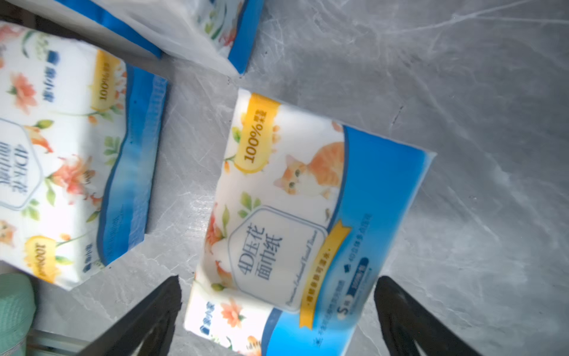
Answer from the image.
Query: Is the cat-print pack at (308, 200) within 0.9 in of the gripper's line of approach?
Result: nope
